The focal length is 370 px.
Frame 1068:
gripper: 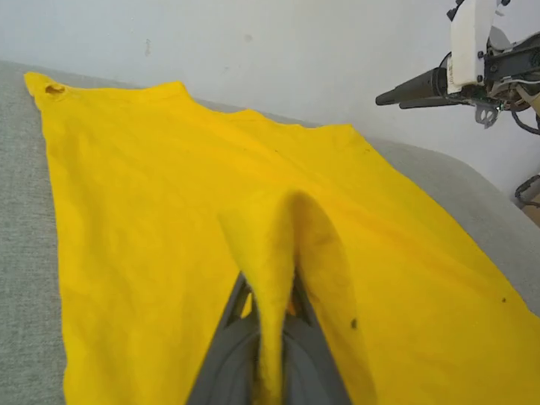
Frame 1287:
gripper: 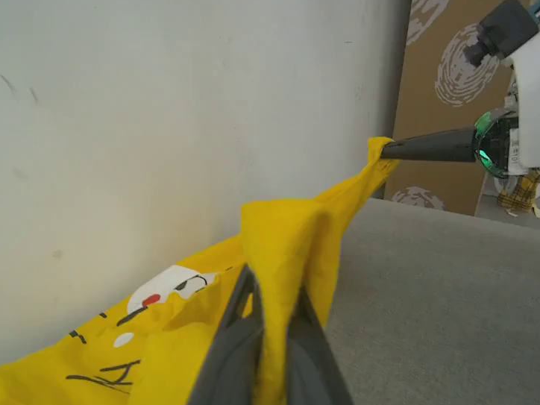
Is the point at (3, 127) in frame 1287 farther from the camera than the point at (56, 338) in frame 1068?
Yes
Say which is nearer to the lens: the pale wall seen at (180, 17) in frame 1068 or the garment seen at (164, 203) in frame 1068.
The garment
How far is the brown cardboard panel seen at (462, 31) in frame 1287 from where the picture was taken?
82.0cm
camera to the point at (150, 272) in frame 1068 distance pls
19.2cm
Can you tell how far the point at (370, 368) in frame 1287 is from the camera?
25.8cm
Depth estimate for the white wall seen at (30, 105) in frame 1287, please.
33.7cm
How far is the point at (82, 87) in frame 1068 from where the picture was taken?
34.6cm
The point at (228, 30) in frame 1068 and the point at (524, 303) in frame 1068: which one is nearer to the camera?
The point at (524, 303) in frame 1068
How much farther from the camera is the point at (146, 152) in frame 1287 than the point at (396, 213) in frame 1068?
11.7cm
